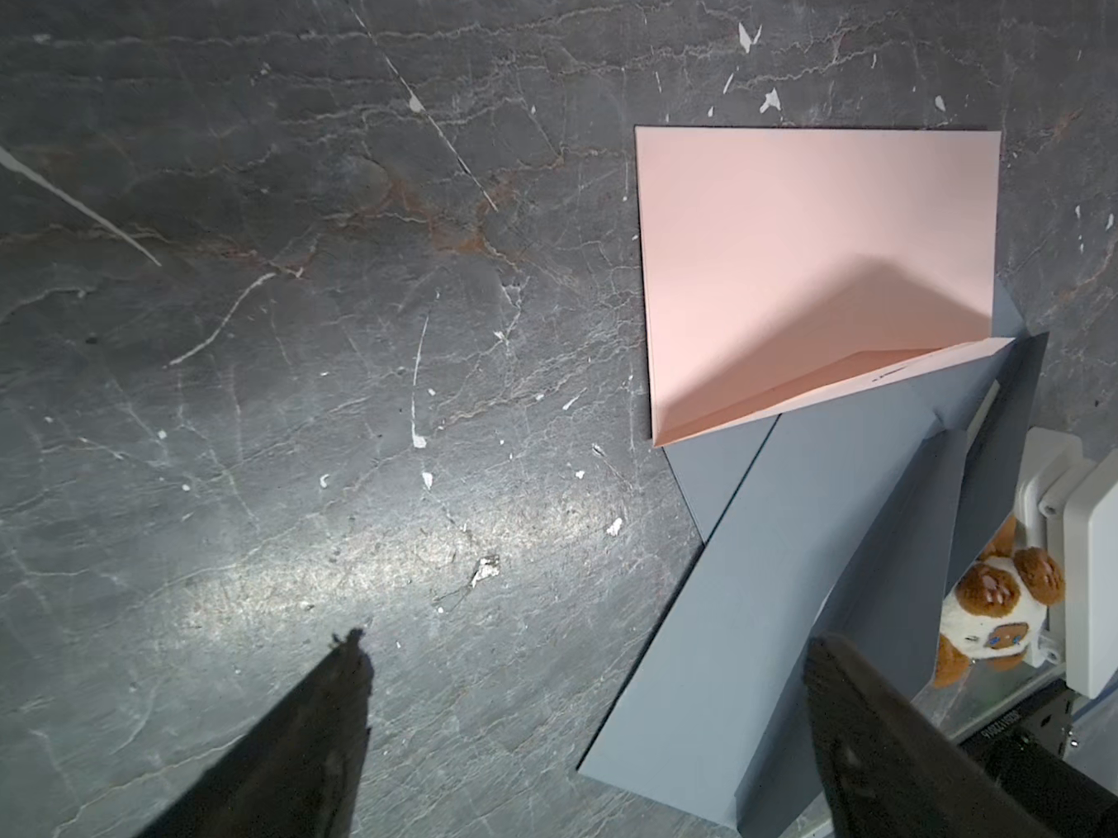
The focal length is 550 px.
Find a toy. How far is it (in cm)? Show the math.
Position in the image: (996, 606)
Edges: (949, 684), (1051, 556)
Apparent span = sqrt((1051 - 949)^2 + (684 - 556)^2) = 164 px
Actual span ≈ 8.9 cm
Distance from the camera = focal length * actual span / apparent span = 550 * 8.9 / 164 = 29.8 cm
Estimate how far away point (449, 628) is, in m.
0.189
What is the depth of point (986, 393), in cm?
32.0
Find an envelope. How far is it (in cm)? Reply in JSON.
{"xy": [841, 437], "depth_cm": 26.9}
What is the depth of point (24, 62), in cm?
12.1
